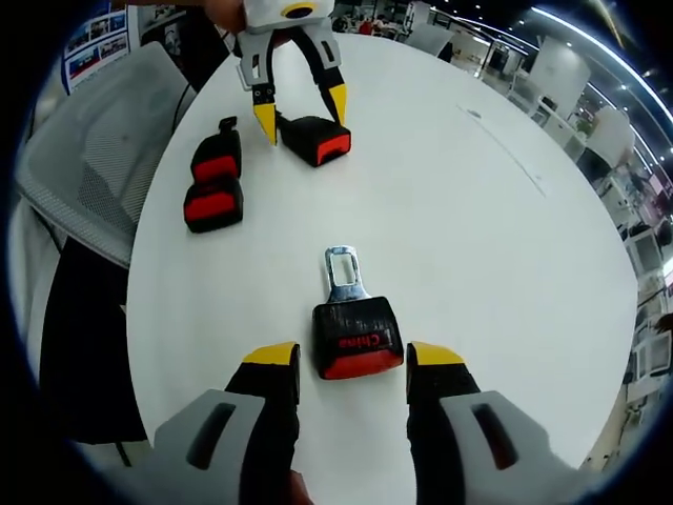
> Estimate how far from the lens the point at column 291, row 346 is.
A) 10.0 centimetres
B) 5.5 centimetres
A)
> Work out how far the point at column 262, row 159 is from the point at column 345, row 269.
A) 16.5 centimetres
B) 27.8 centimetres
A)
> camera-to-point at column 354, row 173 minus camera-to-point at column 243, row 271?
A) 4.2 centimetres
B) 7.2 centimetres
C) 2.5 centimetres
B)
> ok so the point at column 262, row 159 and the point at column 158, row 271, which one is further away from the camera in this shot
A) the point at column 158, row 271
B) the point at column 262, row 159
B)
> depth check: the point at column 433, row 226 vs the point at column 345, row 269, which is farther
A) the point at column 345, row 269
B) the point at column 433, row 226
B)
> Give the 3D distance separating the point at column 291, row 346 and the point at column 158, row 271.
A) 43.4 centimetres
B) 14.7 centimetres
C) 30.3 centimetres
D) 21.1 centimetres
B)
